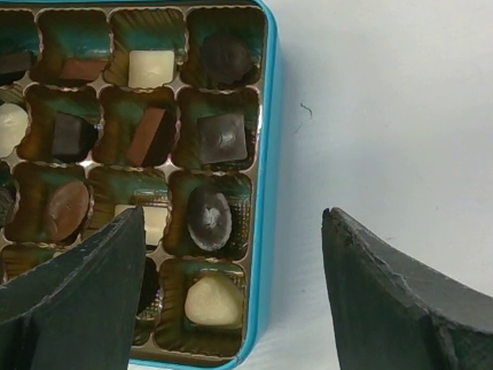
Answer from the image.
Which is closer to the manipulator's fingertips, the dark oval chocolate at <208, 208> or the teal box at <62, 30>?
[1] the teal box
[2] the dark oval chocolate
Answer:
2
